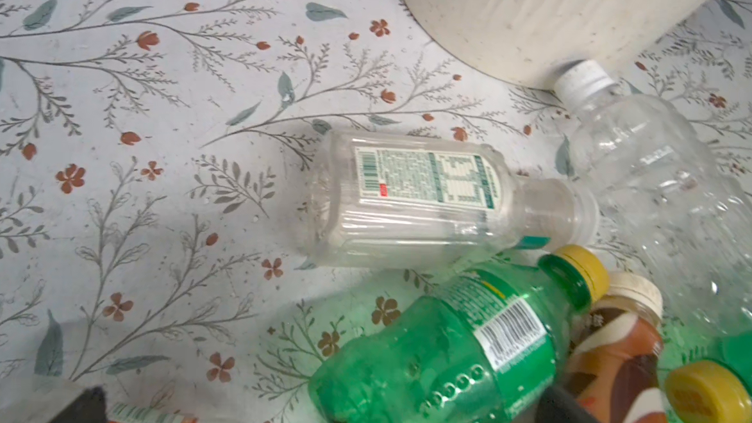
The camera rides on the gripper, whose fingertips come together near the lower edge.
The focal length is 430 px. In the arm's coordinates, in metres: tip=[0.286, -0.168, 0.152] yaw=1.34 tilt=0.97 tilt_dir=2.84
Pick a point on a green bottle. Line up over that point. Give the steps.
Green bottle: pixel (418, 388)
Going straight down, the gripper lands at: (284, 422)
Gap right in the picture: about 0.051 m
Gap up in the picture: about 0.010 m
Picture right, in the arm's axes = (cos(yaw), sin(yaw)) = (cos(1.34), sin(1.34)) = (0.229, 0.973)
Picture up, in the arm's axes = (-sin(yaw), cos(yaw)) = (-0.973, 0.229)
Move = gap right * picture right + gap up * picture up = 0.051 * (0.229, 0.973) + 0.010 * (-0.973, 0.229) = (0.002, 0.052) m
New position = tip + move = (0.286, -0.168) + (0.002, 0.052) = (0.288, -0.116) m
Distance to move = sqrt(0.002^2 + 0.052^2) = 0.052 m
Lined up before the move (within 0.02 m)? 0.052 >= 0.02, so no
